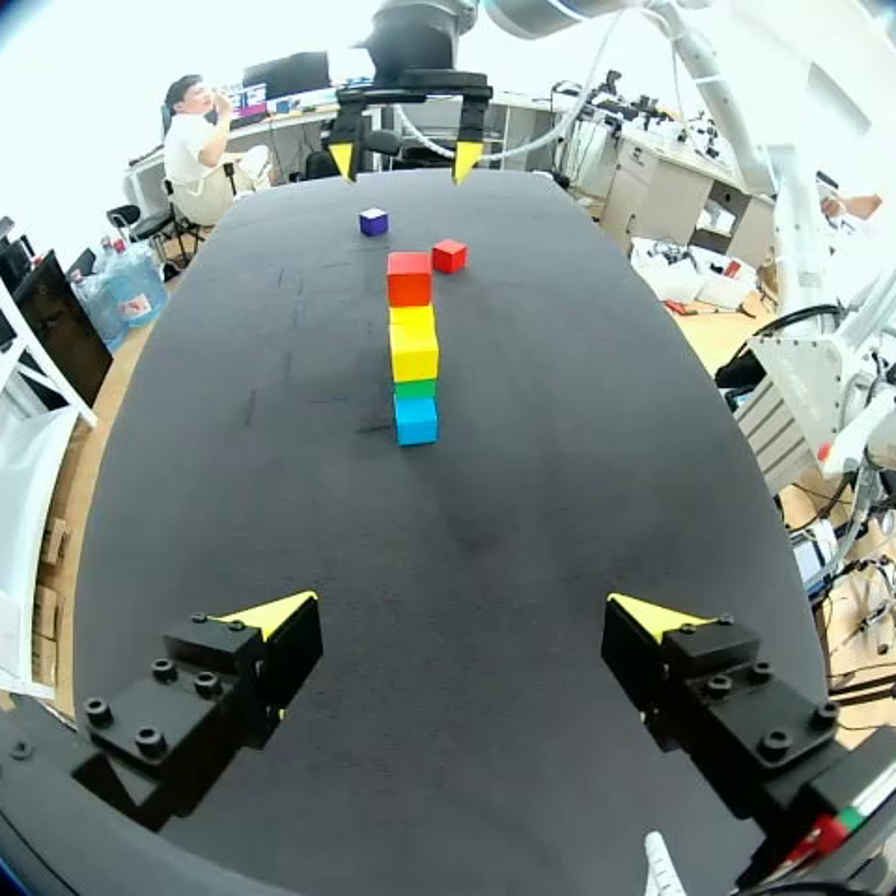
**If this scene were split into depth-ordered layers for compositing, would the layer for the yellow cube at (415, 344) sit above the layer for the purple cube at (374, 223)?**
yes

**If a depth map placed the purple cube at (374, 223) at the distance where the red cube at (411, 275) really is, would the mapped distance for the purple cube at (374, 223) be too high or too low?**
too low

